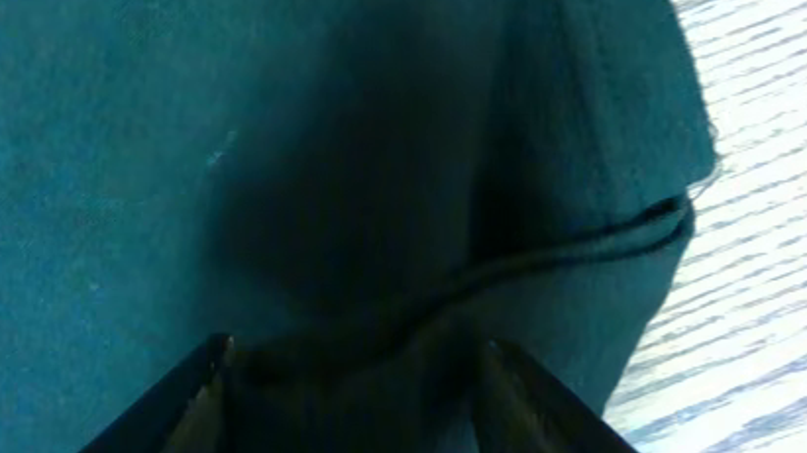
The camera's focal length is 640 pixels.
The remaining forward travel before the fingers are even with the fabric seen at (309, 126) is 4 centimetres.
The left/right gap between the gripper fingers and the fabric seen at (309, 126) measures 1 centimetre to the left.
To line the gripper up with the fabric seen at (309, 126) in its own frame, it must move 2 centimetres up.
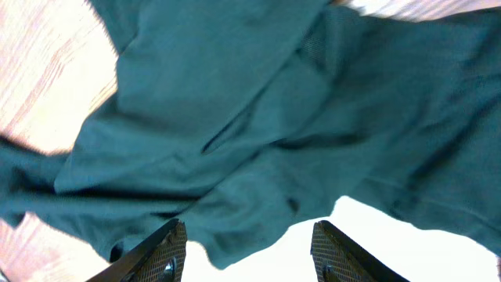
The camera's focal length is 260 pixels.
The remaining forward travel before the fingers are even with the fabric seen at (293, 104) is 10 centimetres.
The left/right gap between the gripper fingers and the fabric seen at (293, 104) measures 3 centimetres to the right.
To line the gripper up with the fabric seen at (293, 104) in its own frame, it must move 2 centimetres up.
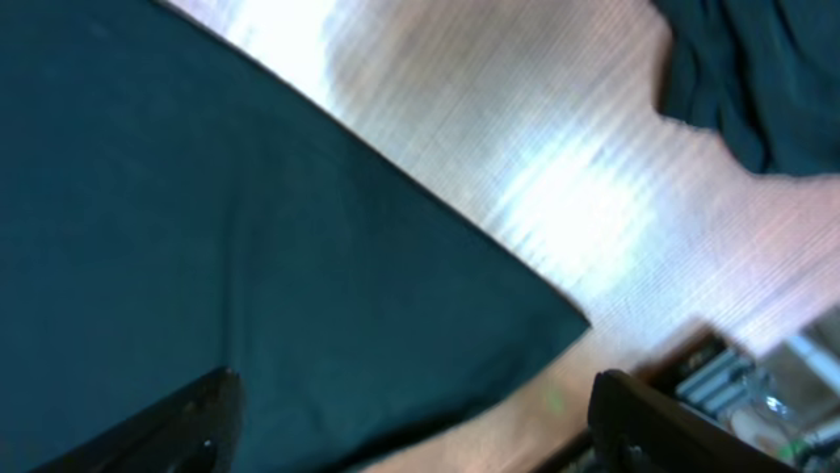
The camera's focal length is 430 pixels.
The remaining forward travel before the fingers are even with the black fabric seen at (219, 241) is 15 centimetres.
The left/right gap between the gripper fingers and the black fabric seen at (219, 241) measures 12 centimetres to the left.
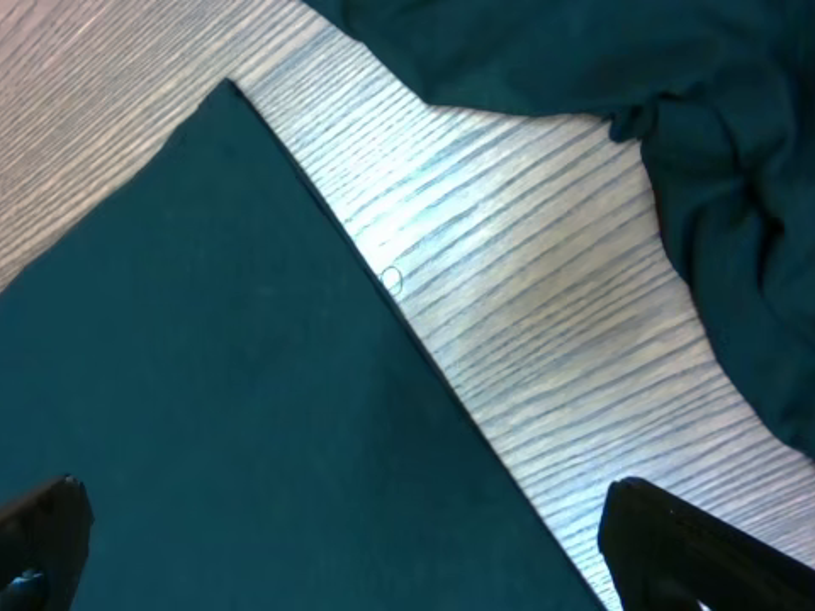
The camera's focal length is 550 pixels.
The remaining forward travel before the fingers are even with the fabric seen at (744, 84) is 17 centimetres.
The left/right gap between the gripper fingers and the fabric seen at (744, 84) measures 16 centimetres to the right.
